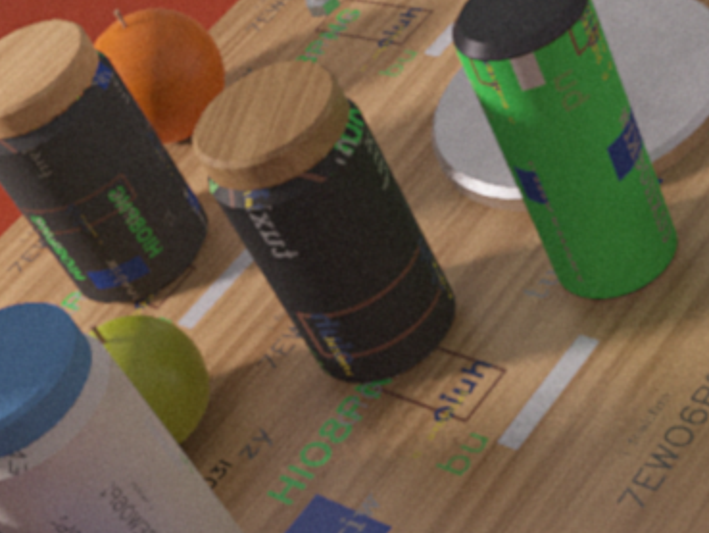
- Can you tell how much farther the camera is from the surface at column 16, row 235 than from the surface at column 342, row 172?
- 26.6 centimetres
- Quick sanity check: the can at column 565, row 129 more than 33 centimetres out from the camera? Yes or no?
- yes
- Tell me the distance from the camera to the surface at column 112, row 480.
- 54.3 centimetres
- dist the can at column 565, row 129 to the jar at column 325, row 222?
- 9.7 centimetres
